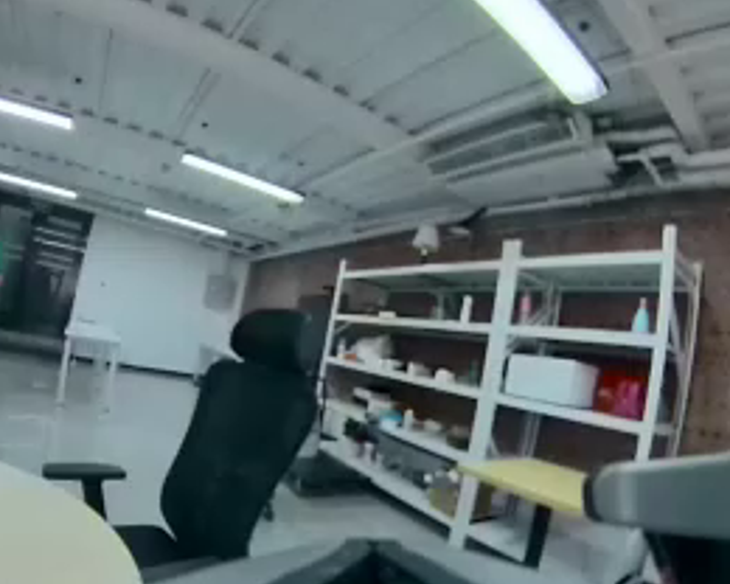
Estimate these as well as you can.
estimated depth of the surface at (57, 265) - 16.5 feet
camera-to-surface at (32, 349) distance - 15.8 feet
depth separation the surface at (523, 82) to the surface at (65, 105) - 3.0 feet
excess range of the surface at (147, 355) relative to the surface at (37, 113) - 9.0 feet
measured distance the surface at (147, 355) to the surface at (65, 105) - 11.0 feet
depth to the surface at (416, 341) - 12.2 feet
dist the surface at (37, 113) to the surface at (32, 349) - 12.0 feet
